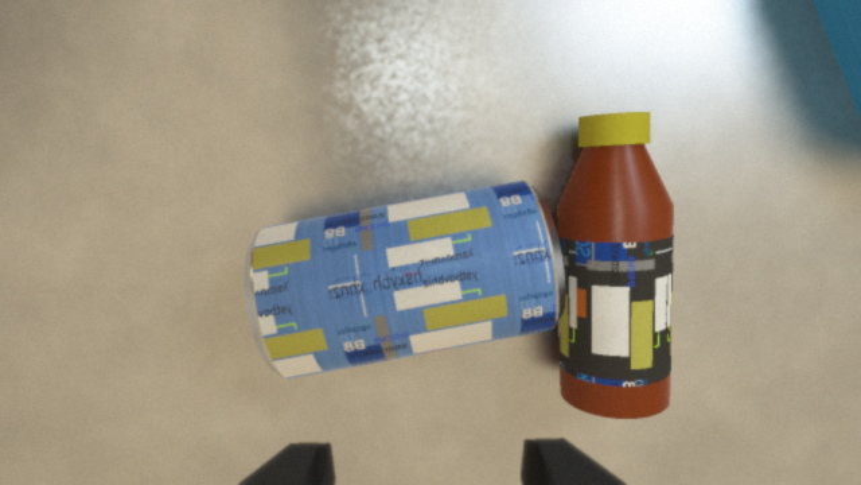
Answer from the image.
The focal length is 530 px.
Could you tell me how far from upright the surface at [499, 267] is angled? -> 81°.
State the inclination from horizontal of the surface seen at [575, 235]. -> 62°.
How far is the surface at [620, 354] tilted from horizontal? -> 15°.
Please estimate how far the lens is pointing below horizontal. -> 81°.
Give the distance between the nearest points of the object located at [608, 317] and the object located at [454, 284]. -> 0.6 cm.
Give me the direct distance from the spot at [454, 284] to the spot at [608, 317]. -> 7.3 cm.
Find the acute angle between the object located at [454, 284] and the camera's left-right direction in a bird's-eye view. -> 10°.
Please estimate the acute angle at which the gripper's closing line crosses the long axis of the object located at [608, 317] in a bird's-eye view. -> 88°.
